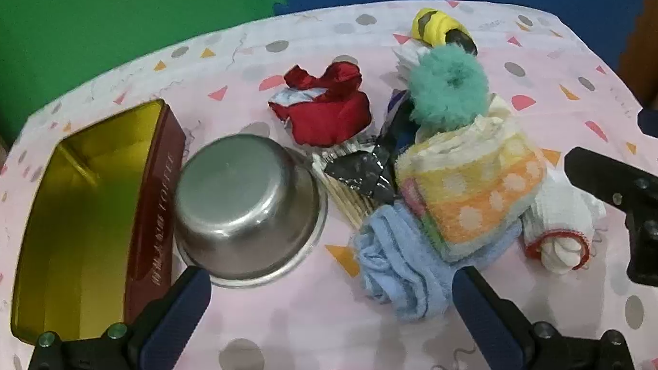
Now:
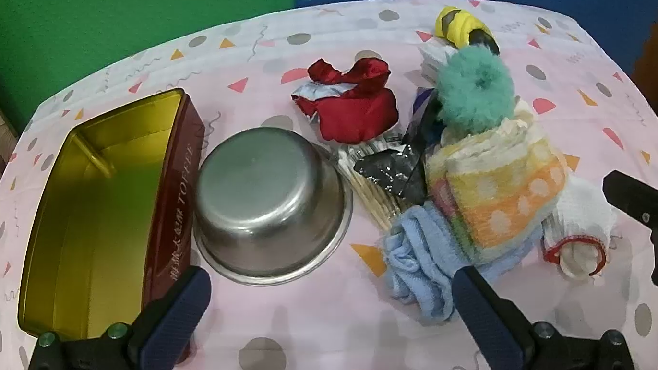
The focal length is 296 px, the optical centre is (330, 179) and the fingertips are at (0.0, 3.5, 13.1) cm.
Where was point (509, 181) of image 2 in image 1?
[479, 177]
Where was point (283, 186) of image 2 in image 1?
[257, 190]
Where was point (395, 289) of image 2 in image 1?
[368, 288]
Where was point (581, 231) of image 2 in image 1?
[563, 225]
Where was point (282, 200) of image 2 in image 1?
[256, 203]
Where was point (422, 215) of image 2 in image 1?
[391, 214]
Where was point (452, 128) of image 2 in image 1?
[426, 128]
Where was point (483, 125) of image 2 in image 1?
[455, 122]
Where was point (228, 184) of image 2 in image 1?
[205, 189]
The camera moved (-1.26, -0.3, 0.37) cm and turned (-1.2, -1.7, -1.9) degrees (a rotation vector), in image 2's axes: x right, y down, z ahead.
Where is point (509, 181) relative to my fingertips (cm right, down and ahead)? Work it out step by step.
Match in image 1: (479, 177)
Lens distortion: too large to triangulate
Estimated depth ≈ 14.3 cm
Right of the camera ≈ 10.0 cm
Down from the camera ≈ 0.1 cm
Offset = (right, down, depth) - fingertips = (10.0, 0.1, 14.3) - (0.0, 3.5, 13.1) = (10.0, -3.4, 1.2) cm
Between the fingers? no
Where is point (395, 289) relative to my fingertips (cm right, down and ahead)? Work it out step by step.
Match in image 1: (368, 288)
Lens distortion: too large to triangulate
Estimated depth ≈ 16.0 cm
Right of the camera ≈ 3.8 cm
Down from the camera ≈ 6.4 cm
Offset = (right, down, depth) - fingertips = (3.8, 6.4, 16.0) - (0.0, 3.5, 13.1) = (3.8, 2.9, 2.9) cm
Between the fingers? no
